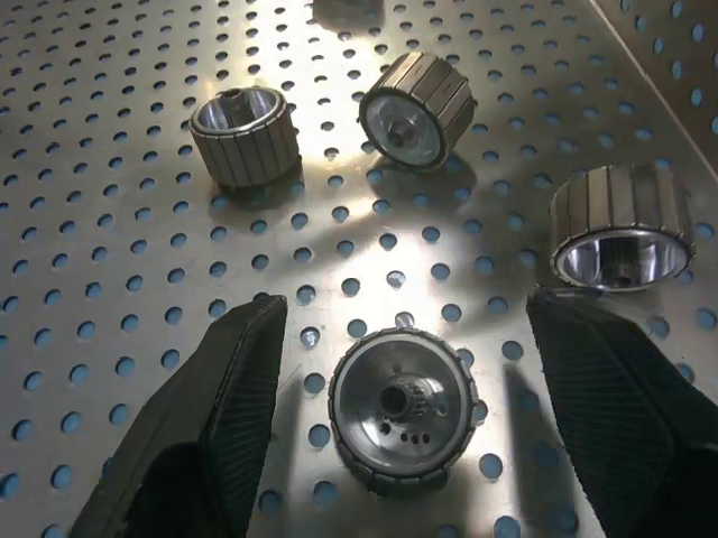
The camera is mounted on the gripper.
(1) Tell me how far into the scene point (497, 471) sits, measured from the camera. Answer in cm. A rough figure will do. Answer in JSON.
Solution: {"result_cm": 11}
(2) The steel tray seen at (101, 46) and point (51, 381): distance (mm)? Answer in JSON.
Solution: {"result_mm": 174}
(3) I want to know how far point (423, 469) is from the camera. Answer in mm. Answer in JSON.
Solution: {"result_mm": 100}
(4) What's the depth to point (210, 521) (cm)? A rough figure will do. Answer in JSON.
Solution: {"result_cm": 7}
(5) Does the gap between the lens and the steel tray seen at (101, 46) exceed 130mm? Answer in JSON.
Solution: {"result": true}
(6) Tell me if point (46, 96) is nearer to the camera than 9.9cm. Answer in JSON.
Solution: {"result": false}
